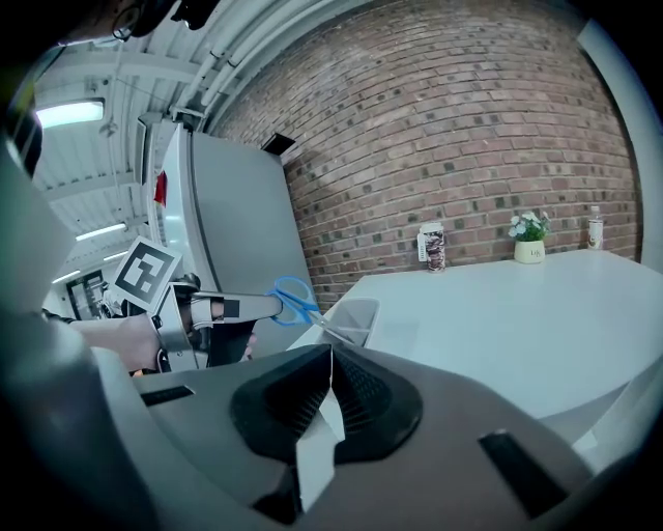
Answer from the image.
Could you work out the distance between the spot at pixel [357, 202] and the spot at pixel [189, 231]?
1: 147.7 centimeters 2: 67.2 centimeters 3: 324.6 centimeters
2
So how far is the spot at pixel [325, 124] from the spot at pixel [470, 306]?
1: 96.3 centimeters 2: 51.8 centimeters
1
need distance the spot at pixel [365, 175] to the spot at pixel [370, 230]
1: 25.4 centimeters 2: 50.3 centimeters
1
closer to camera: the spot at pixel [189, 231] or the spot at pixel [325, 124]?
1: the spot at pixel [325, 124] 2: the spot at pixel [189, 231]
2
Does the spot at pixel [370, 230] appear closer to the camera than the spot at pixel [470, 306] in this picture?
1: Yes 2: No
2
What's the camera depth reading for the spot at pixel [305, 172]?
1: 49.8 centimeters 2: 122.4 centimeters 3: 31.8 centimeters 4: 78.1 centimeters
4
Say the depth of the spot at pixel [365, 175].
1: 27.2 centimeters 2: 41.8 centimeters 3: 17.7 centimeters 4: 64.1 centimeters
4
